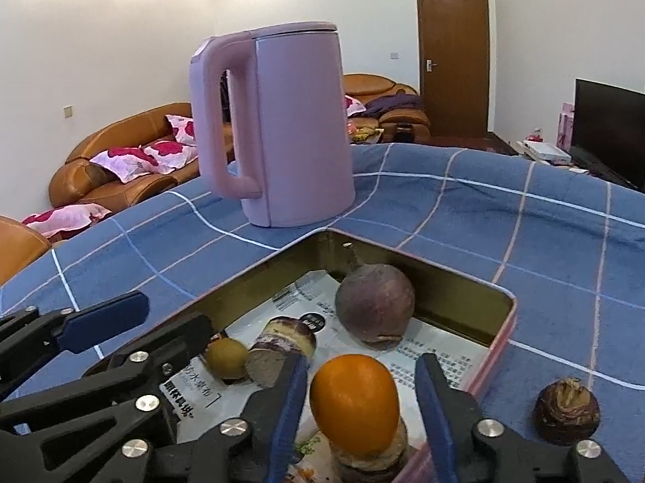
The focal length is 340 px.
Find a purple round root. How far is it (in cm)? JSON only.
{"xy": [375, 305], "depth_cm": 18.6}
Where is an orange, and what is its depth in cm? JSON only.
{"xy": [355, 403], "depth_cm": 10.3}
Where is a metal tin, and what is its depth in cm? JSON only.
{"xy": [501, 331], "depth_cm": 14.7}
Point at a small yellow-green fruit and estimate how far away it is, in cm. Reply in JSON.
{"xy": [226, 357], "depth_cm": 17.5}
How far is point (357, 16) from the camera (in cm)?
321.1
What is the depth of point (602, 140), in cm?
133.0
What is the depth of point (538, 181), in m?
0.30
